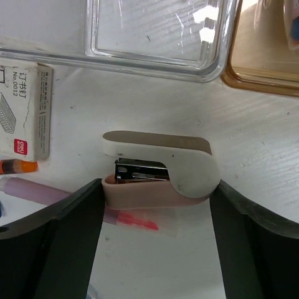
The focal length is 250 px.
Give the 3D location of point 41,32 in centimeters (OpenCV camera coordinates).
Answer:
(-6.0, -6.6, 14.2)

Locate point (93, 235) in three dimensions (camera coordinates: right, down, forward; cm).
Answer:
(-2.7, 4.2, 12.3)

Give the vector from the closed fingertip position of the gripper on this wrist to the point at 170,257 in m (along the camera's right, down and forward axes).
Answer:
(0.009, 0.054, 0.019)

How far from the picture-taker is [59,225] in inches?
3.38

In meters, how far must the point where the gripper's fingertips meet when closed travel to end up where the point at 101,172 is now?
0.04

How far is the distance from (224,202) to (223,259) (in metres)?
0.03

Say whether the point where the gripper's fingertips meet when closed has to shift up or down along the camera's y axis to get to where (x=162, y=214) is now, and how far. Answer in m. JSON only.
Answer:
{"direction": "down", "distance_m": 0.022}

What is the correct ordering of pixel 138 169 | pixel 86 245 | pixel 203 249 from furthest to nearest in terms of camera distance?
pixel 203 249 → pixel 138 169 → pixel 86 245

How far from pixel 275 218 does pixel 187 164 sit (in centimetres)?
5.1

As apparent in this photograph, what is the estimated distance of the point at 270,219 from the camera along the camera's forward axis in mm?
79

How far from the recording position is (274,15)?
0.394 feet

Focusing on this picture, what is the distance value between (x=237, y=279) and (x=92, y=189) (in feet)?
0.25

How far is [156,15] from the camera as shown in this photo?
0.13m

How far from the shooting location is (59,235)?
0.282 ft

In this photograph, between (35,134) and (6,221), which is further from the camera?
(6,221)

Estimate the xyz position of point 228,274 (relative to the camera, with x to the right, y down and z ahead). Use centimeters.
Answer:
(3.4, 5.3, 10.1)

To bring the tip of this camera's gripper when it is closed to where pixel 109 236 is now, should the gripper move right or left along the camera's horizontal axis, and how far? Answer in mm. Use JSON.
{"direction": "left", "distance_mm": 32}

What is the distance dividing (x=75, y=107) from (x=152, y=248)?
106 mm

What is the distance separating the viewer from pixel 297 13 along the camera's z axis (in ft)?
0.30

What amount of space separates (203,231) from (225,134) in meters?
0.07

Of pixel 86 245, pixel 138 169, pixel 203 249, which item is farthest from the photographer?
pixel 203 249

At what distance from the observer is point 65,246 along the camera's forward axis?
90 mm

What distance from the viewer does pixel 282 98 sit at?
0.13 meters

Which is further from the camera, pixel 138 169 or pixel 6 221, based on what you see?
pixel 6 221

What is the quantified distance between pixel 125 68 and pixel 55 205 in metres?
0.08

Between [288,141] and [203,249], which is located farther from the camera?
[203,249]

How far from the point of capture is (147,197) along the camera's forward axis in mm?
135
